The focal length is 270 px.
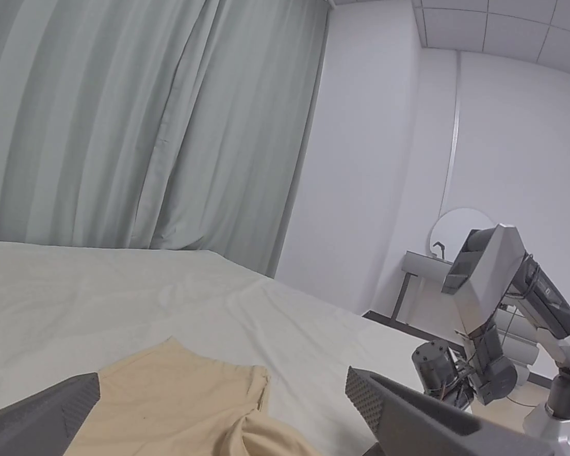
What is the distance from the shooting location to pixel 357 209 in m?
2.241

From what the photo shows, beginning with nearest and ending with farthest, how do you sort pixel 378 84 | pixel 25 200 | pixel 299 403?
pixel 299 403 → pixel 25 200 → pixel 378 84

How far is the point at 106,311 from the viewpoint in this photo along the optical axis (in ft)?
1.718

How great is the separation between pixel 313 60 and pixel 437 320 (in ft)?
8.639

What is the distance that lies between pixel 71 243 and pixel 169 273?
46.6 cm

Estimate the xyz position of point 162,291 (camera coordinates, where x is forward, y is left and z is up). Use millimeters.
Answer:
(773, 383, -202)

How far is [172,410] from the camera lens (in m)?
0.317

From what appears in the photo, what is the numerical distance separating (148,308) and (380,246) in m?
2.065

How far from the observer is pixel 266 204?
2138mm

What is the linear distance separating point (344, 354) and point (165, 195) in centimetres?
115.5

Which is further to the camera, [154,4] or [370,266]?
[370,266]

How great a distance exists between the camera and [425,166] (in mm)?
2535

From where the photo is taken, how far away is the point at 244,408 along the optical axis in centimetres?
35.7

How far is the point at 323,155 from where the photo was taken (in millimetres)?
2320

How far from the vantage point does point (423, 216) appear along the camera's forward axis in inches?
99.58

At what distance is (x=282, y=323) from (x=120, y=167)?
3.184ft

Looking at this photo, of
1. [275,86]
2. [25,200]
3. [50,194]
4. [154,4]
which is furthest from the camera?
[275,86]

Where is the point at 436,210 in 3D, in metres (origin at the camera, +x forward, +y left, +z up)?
(2.498, -1.456, 0.172)

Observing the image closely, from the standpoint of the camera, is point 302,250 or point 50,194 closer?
point 50,194

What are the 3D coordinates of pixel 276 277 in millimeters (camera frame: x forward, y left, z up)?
(2380, 66, -436)

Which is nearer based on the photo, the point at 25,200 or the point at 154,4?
the point at 25,200

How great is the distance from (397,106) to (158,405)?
251.0 cm

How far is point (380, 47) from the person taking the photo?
7.140ft
